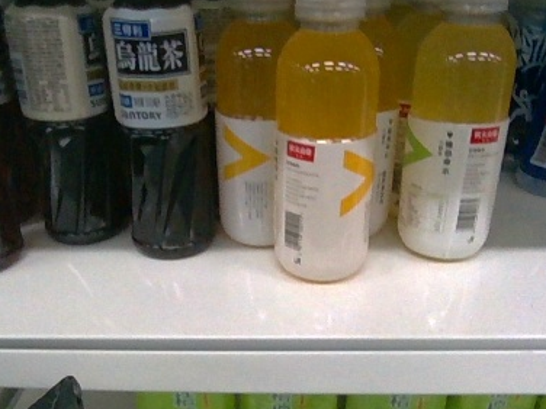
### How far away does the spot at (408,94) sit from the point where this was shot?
~0.415 metres

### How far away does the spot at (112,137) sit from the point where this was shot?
~0.431 metres

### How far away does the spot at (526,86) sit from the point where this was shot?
~0.547 metres

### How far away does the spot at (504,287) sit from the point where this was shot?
~0.390 metres

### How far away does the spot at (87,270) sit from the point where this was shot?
~0.412 metres

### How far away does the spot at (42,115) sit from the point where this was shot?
~0.401 metres

